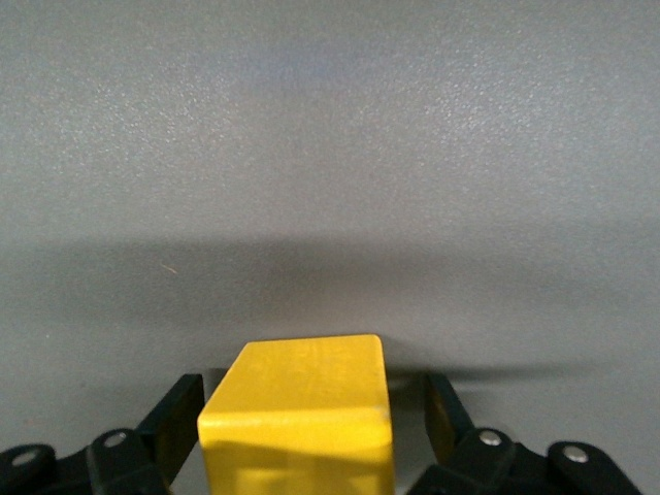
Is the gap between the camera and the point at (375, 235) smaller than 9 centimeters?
No

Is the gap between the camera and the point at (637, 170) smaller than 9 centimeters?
No

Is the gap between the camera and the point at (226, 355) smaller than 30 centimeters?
Yes

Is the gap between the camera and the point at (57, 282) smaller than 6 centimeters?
No

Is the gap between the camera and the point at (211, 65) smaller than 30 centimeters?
Yes

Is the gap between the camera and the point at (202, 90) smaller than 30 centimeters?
Yes

